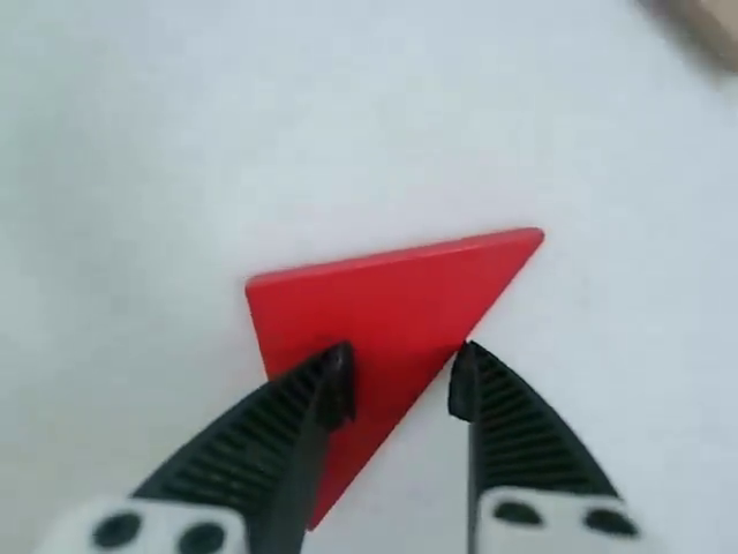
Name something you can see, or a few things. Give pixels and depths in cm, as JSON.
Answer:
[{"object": "flat red triangle", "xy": [381, 300], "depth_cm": 11.8}]

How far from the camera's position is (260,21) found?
0.100 meters

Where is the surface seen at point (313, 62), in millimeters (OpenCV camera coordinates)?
(-13, -42, 102)

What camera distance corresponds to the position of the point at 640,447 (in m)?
0.124

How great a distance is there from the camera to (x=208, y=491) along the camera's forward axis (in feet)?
0.270

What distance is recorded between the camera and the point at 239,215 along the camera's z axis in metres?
0.112

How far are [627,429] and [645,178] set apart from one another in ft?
0.193

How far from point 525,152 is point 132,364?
0.334 feet

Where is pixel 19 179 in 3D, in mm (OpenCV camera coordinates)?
(-79, -21, 113)

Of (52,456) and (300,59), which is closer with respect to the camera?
(300,59)

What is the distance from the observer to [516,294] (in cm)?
11.5

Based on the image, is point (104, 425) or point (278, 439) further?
point (104, 425)

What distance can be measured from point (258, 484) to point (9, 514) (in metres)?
0.106

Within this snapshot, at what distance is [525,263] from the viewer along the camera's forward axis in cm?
11.3

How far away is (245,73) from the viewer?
103 mm

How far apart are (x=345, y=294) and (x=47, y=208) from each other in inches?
2.68

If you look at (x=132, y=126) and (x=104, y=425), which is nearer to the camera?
(x=132, y=126)

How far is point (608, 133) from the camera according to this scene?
103 mm
